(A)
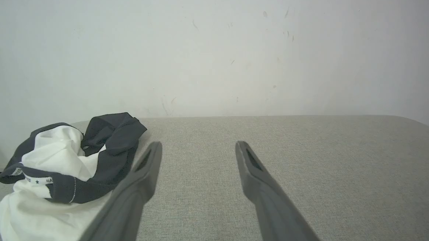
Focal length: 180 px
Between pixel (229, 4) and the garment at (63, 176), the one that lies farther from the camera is pixel (229, 4).
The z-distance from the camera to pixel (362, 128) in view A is 453 millimeters.
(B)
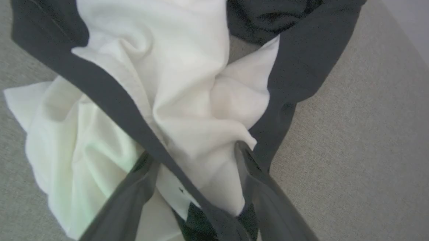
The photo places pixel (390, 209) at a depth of 224 millimeters.
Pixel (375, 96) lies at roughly 217 millimeters from the camera.
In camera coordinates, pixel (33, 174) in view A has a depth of 198 millimeters.
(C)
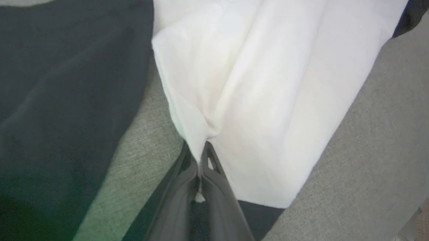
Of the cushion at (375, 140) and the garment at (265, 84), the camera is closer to the garment.
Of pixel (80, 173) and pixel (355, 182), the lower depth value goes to pixel (80, 173).
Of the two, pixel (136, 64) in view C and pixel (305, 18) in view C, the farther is pixel (305, 18) in view C.
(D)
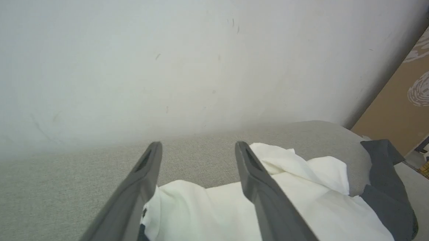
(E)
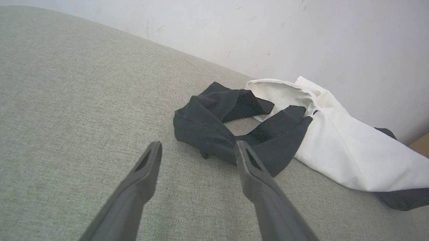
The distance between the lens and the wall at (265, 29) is 555 millimeters.
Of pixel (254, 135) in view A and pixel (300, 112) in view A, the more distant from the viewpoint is pixel (300, 112) in view A.
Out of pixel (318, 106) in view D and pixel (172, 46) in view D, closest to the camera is pixel (172, 46) in view D.
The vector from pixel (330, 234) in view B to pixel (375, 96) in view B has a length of 167 millimeters.
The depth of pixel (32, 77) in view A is 547 millimeters.
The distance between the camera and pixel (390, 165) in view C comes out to 171 millimeters.
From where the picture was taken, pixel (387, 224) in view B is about 222 millimeters away.
